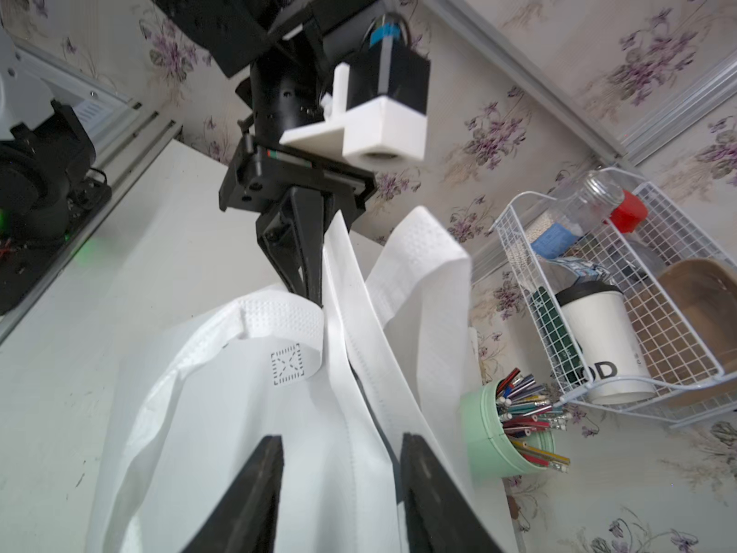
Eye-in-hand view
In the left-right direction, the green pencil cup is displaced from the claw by 19.0 cm to the right.
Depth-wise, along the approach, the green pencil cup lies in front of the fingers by 18.2 cm.
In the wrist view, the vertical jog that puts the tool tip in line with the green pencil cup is 26.7 cm down.
